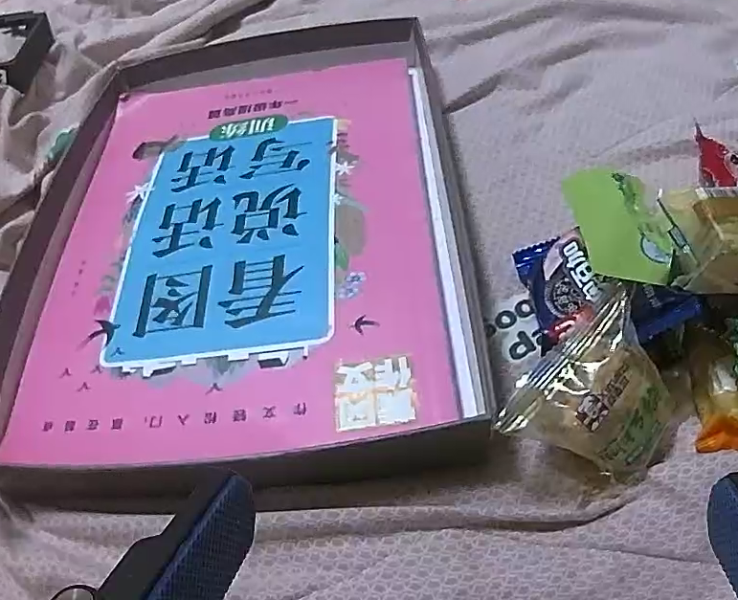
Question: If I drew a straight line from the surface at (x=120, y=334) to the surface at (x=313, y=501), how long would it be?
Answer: 13.2 centimetres

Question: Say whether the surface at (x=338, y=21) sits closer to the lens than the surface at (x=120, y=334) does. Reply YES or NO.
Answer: NO

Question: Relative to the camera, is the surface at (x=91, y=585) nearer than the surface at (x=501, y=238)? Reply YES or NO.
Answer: YES

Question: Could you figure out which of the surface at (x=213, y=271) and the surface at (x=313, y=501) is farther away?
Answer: the surface at (x=213, y=271)

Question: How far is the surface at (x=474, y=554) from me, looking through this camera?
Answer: 18.9 centimetres

